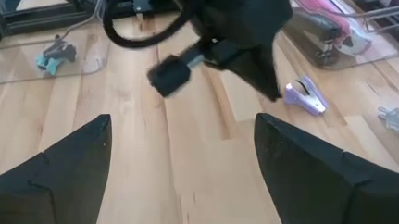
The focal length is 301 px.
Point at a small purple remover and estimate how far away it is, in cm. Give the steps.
Pixel: (306, 95)
Endpoints: (295, 105), (318, 89)
Apparent size = sqrt((318 - 295)**2 + (105 - 89)**2) = 28 px
Actual size ~ 3.8 cm
Depth = focal length * actual size / apparent size = 301 * 3.8 / 28 = 40.9 cm
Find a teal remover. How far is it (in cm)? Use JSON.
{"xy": [58, 54], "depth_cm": 53.4}
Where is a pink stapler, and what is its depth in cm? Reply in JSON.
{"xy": [324, 7], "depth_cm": 48.5}
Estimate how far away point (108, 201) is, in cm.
35.4
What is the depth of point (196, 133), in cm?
40.6
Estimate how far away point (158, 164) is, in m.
0.381
